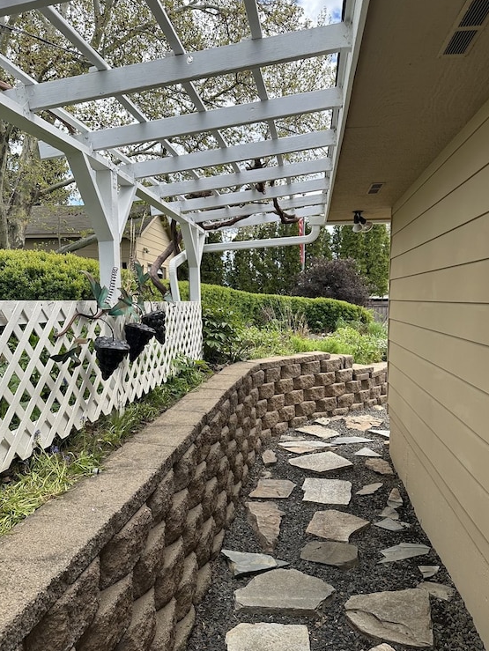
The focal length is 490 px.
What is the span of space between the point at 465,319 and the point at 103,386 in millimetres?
1884

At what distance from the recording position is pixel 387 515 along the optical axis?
3450 mm

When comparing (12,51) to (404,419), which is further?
(12,51)

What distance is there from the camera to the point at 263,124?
239 inches

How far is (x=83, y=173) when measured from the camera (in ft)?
10.5

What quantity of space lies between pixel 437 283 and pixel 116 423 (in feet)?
6.62

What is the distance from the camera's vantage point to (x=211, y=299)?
8852 mm

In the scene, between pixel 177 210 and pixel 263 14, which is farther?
pixel 263 14

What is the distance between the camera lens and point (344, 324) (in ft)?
35.9

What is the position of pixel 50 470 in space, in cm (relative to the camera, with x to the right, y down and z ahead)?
(-76, 57, 189)

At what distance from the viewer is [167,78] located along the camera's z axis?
8.27 ft

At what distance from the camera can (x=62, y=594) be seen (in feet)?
3.94

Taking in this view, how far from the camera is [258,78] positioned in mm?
2770

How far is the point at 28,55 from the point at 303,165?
466cm

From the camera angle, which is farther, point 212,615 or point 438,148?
point 438,148

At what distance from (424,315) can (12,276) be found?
502cm

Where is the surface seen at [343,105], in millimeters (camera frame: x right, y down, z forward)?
(485, -1082, 2445)

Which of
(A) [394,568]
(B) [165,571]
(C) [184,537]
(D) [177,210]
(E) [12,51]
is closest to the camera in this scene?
(B) [165,571]

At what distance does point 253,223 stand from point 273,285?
10515 mm

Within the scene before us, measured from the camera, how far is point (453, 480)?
253cm

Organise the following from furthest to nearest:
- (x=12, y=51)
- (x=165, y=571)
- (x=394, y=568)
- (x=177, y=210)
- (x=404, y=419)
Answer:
(x=12, y=51) > (x=177, y=210) > (x=404, y=419) > (x=394, y=568) > (x=165, y=571)

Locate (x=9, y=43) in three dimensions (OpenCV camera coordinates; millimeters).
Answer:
(-3313, -3963, 6993)

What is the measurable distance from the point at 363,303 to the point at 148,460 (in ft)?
40.3
